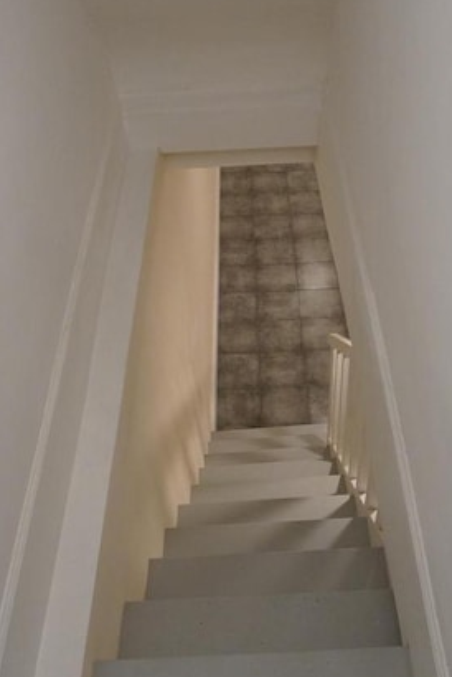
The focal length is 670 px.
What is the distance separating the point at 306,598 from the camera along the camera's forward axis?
1.96 meters

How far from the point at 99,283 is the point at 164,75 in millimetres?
940

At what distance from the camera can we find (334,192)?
2.60 meters

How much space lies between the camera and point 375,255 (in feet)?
6.23

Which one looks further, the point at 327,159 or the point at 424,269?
the point at 327,159

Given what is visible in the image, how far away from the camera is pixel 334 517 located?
9.47 feet

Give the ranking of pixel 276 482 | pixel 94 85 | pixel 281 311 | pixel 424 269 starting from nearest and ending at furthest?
pixel 424 269
pixel 94 85
pixel 276 482
pixel 281 311

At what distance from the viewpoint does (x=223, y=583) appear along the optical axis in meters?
2.25

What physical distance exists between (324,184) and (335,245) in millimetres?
306

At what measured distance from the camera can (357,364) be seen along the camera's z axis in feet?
7.58

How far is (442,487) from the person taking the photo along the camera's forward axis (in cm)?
126

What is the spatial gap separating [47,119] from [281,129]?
1184 millimetres

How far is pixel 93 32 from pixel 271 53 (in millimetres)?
663

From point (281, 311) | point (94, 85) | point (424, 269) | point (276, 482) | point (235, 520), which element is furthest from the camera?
point (281, 311)

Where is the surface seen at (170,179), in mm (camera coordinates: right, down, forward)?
(-250, -738, 3268)

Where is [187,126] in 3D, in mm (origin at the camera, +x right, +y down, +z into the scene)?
(-147, -844, 2805)

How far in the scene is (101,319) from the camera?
2.31 metres

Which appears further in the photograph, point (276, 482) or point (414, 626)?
point (276, 482)

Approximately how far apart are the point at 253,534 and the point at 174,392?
86cm

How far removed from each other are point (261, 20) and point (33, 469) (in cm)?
177

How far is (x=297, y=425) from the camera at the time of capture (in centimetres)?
515

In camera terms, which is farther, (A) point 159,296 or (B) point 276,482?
(B) point 276,482

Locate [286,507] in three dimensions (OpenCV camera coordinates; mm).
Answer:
(280, 774, 2997)
